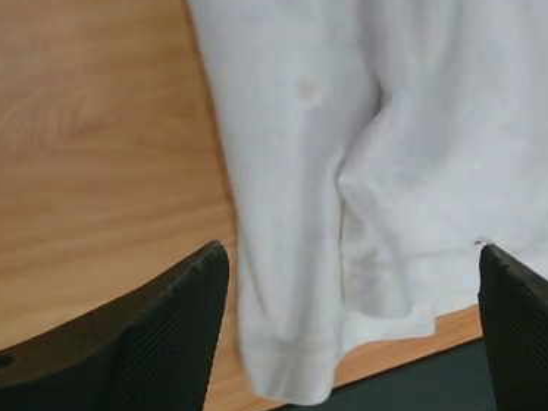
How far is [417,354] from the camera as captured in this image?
12.86 inches

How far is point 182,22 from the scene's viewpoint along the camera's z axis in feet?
0.773

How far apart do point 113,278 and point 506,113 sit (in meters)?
0.205

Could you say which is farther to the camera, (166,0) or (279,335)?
(279,335)

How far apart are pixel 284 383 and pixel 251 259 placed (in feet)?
0.221

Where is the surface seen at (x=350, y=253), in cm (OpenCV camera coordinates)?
(3.8, 2.3, 27.9)

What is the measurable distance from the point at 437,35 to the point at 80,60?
0.153 meters

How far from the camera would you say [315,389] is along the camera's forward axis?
0.284 m

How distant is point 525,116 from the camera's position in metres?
0.280

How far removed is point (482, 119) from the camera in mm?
277

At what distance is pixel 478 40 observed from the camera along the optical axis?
260 mm

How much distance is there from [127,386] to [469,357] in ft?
0.938

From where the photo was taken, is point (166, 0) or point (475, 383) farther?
point (475, 383)

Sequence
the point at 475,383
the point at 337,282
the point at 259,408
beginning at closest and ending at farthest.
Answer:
the point at 337,282, the point at 259,408, the point at 475,383

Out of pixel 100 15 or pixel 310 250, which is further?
pixel 310 250

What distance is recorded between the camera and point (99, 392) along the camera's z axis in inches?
3.18

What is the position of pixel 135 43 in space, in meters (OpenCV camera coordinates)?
(-0.054, -0.065, 0.235)

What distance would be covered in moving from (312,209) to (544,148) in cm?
13.0

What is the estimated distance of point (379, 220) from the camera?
0.912 feet

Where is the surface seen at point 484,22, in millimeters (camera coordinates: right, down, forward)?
(99, -87, 257)

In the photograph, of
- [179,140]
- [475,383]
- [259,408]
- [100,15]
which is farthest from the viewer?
[475,383]

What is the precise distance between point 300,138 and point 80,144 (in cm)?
9.2

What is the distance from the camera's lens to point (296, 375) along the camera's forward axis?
0.287m
